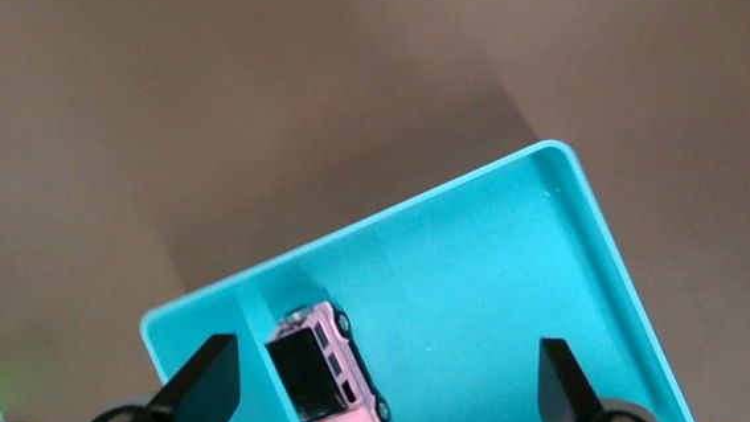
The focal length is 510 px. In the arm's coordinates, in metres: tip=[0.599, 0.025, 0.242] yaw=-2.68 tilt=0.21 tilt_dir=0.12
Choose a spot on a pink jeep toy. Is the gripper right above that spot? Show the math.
Pink jeep toy: pixel (312, 351)
Spot straight below the gripper: (472, 221)
Offset right in the image ≈ -0.115 m
Offset up in the image ≈ -0.092 m
Image right, in the arm's axes = (cos(yaw), sin(yaw)) = (cos(-2.68), sin(-2.68)) = (-0.895, -0.445)
Image up, in the arm's axes = (-sin(yaw), cos(yaw)) = (0.445, -0.895)
Move = offset right * image right + offset up * image up = -0.115 * (-0.895, -0.445) + (-0.092) * (0.445, -0.895) = (0.062, 0.134) m
New position = tip + move = (0.599, 0.025) + (0.062, 0.134) = (0.661, 0.159) m
Distance to move = sqrt(0.062^2 + 0.134^2) = 0.148 m
Lined up (within 0.02 m)? 0.148 >= 0.02, so no
